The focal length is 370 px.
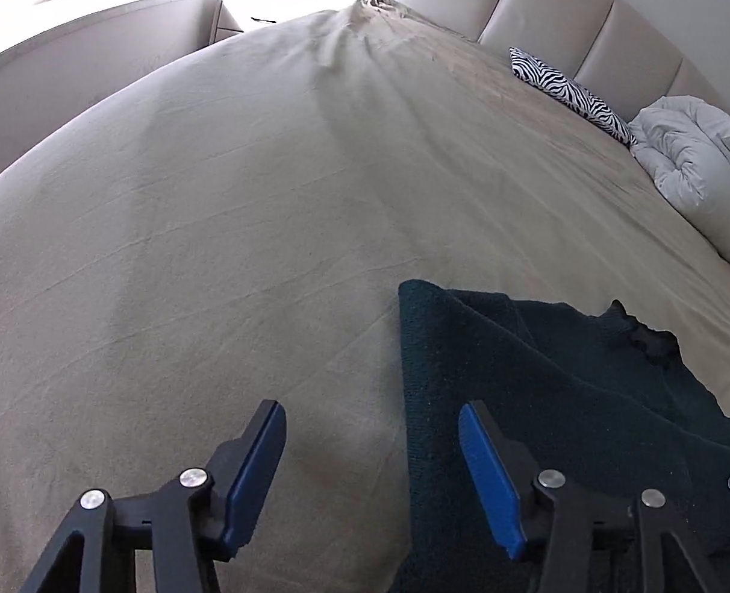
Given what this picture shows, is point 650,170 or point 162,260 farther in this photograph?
point 650,170

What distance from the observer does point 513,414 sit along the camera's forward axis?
0.545 feet

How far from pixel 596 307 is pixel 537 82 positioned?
117.6cm

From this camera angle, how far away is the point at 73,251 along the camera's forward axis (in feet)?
0.48

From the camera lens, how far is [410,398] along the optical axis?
0.16m

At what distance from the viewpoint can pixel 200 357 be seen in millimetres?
141

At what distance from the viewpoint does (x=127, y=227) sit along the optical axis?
166mm

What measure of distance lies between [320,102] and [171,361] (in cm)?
28.0

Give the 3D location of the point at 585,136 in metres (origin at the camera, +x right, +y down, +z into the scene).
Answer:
(0.599, -0.442, 0.816)

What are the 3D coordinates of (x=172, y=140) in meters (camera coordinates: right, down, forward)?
(-0.136, -0.111, 0.220)

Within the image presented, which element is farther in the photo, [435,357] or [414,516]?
[435,357]

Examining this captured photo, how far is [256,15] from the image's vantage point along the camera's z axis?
44.30 inches

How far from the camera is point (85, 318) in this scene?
5.10 inches

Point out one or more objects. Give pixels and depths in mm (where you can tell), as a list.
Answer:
- white duvet (701, 163)
- beige bed sheet (189, 223): 181 mm
- nightstand (262, 9): 1110 mm
- zebra-print pillow (569, 93): 1052 mm

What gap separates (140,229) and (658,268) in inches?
23.30

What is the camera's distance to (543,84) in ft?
3.46

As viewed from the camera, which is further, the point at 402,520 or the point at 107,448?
the point at 402,520

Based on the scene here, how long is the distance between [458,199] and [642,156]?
1.26m
